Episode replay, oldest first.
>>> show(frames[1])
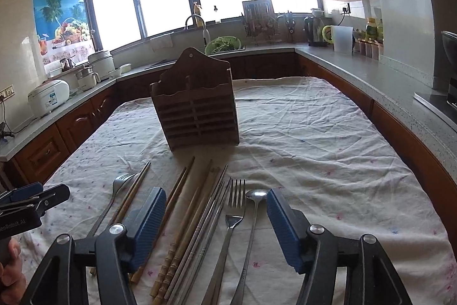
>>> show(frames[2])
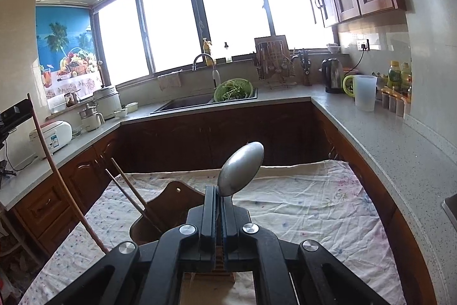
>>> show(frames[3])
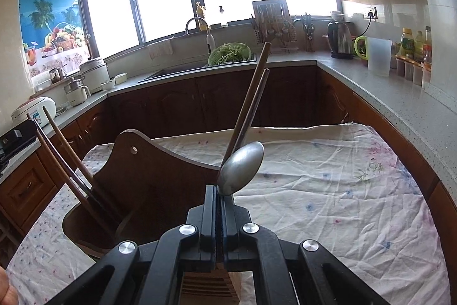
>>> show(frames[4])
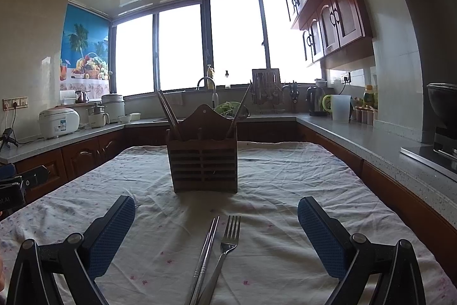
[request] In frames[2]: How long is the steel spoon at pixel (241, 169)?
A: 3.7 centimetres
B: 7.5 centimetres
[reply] A: 3.7 centimetres
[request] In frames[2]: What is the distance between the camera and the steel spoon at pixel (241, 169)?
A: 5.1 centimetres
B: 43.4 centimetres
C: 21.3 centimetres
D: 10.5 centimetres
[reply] D: 10.5 centimetres
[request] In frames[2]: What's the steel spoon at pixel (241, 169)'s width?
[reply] 1.8 centimetres
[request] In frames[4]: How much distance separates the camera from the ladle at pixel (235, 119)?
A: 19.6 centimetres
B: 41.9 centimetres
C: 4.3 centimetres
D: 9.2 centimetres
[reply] B: 41.9 centimetres
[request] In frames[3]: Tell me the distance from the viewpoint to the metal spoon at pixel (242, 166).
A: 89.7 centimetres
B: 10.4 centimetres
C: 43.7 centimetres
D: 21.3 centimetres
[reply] B: 10.4 centimetres
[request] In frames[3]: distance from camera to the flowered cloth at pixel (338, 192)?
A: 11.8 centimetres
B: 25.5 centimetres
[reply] B: 25.5 centimetres
